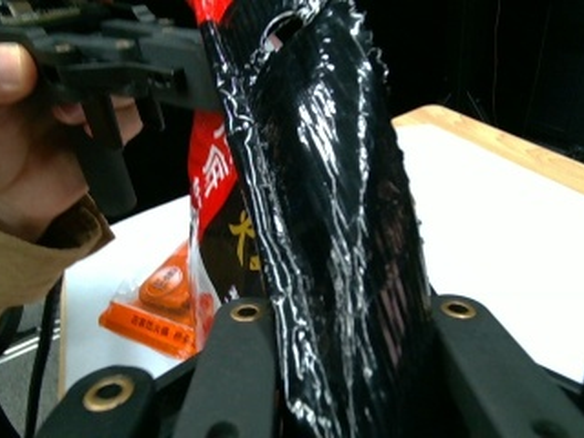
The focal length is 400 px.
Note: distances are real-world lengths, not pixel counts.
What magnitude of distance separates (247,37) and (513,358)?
88 mm

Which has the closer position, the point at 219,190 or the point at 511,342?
the point at 511,342

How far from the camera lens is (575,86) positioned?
4.338ft

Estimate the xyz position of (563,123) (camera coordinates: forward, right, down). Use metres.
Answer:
(1.401, 0.967, -0.342)

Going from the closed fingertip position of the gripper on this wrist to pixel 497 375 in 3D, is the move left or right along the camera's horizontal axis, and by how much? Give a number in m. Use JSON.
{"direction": "right", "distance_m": 0.022}

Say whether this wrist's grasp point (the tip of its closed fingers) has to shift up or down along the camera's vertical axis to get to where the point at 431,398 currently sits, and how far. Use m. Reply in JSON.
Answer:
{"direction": "down", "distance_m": 0.024}

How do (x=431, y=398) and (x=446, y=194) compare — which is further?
(x=446, y=194)

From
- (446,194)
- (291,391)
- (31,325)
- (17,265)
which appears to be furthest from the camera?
(31,325)

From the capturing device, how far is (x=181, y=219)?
1.561 feet

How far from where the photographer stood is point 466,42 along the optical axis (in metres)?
1.358

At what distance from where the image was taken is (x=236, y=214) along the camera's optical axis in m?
0.145

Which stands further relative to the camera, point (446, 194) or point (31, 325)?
point (31, 325)

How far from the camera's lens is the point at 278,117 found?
80 mm

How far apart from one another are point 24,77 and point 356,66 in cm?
15.2

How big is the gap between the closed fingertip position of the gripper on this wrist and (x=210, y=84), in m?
0.075

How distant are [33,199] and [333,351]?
0.797 ft

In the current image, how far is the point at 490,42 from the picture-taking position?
1.334m

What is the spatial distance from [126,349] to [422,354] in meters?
0.335

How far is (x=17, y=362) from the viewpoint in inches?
46.20

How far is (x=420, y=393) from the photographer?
0.211 ft

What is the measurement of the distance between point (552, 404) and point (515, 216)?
378 mm

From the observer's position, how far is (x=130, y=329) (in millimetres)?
354

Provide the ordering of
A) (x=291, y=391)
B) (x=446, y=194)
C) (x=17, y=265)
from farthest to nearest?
(x=446, y=194) > (x=17, y=265) > (x=291, y=391)

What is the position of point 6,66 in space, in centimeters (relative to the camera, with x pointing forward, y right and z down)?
(15.9, -11.5, -6.2)

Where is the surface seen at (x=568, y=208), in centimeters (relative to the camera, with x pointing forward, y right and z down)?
(38.0, 26.7, -1.0)

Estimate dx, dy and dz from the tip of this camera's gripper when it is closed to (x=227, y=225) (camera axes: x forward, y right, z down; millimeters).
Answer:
(40, -34, -4)

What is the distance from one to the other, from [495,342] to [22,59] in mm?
192
